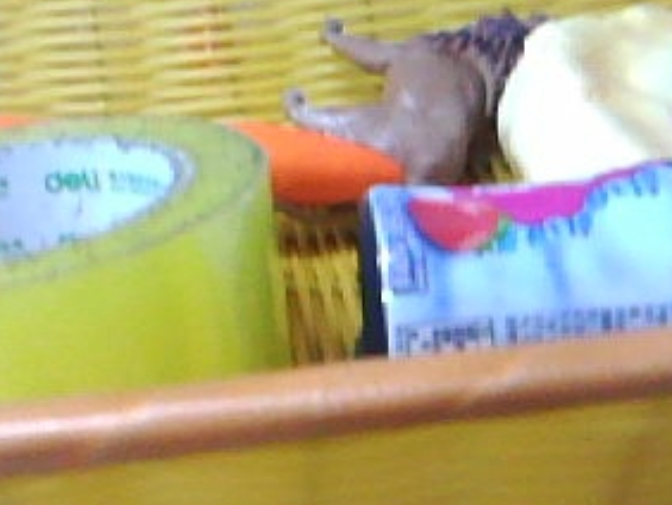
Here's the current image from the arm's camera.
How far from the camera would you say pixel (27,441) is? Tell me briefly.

The camera is separated from pixel (27,441) by 5.6 inches.

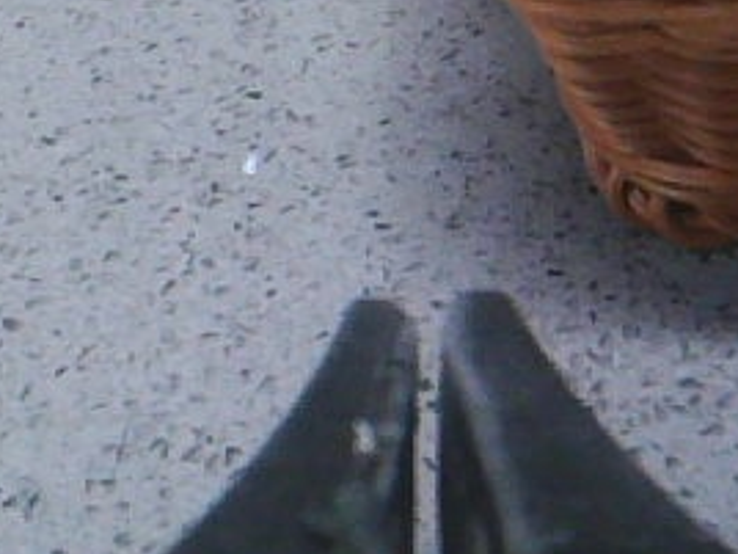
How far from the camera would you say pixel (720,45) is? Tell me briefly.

The camera is separated from pixel (720,45) by 5.9 inches.

